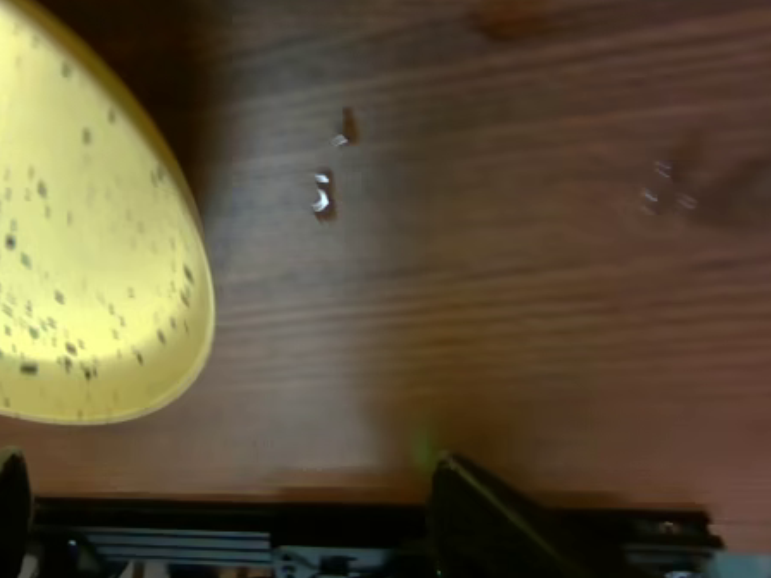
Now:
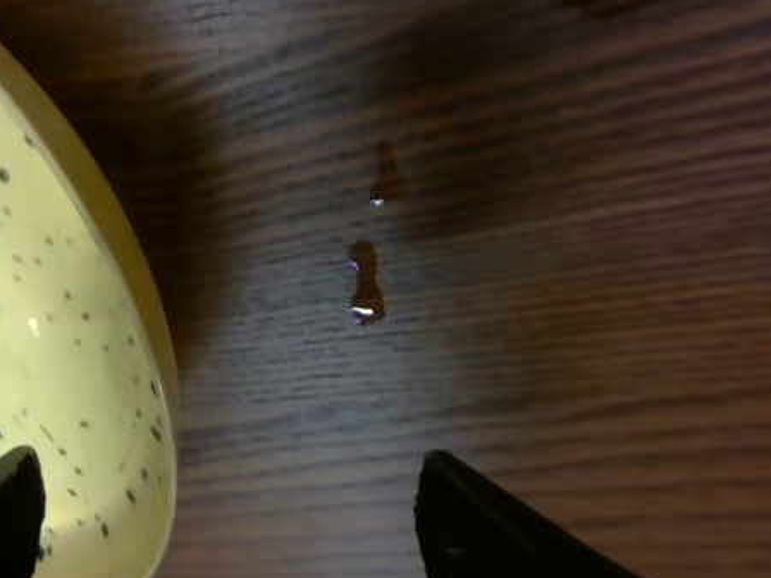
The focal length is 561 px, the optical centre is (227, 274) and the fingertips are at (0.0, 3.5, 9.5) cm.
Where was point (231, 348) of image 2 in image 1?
[226, 237]
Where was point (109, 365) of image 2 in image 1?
[155, 254]
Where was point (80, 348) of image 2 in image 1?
[134, 243]
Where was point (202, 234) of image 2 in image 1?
[212, 160]
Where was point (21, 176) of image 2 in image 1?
[102, 138]
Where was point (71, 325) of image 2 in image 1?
[128, 230]
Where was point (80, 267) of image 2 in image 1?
[140, 195]
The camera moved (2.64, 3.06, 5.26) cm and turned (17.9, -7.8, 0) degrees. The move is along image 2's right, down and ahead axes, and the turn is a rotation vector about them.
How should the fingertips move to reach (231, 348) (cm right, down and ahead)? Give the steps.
Match in image 1: (226, 237)
Lens distortion: small
With the camera's turn undone = (226, 237) rotated by (-17.9, 7.8, 0) degrees = (305, 416)
Disparity in x = 305 − 231 = 74 px
Pixels from centre = 305 − 227 = 78 px
Depth = (focal length × move right − pixels from centre × move ahead) / disparity = (561 × 2.64 − 78 × 5.26) / 74 = (1481.04 − 410.28) / 74 = 1070.76 / 74 = 14.5 cm
Right of the camera = (x − centre x) × depth / focal length = (231 − 227) × 14.5 / 561 = 0.1 cm
Down from the camera = (y − centre y) × depth / focal length = (348 − 274) × 14.5 / 561 = 1.9 cm
From the fingertips = (right, down, depth) − fingertips = (0.1, 1.9, 14.5) − (0.0, 3.5, 9.5) = (0.1, -1.6, 5.0) cm
Is that point where the fingertips would close? no
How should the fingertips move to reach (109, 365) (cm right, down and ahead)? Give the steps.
Match in image 1: (155, 254)
Lens distortion: small
With the camera's turn undone = (155, 254) rotated by (-17.9, 7.8, 0) degrees = (231, 433)
Disparity in x = 231 − 109 = 122 px
Pixels from centre = 231 − 227 = 4 px
Depth = (focal length × move right − pixels from centre × move ahead) / disparity = (561 × 2.64 − 4 × 5.26) / 122 = (1481.04 − 21.04) / 122 = 1460 / 122 = 12.0 cm
Right of the camera = (x − centre x) × depth / focal length = (109 − 227) × 12.0 / 561 = -2.5 cm
Down from the camera = (y − centre y) × depth / focal length = (365 − 274) × 12.0 / 561 = 1.9 cm
From the fingertips = (right, down, depth) − fingertips = (-2.5, 1.9, 12.0) − (0.0, 3.5, 9.5) = (-2.5, -1.6, 2.5) cm
Is that point where the fingertips would close? no
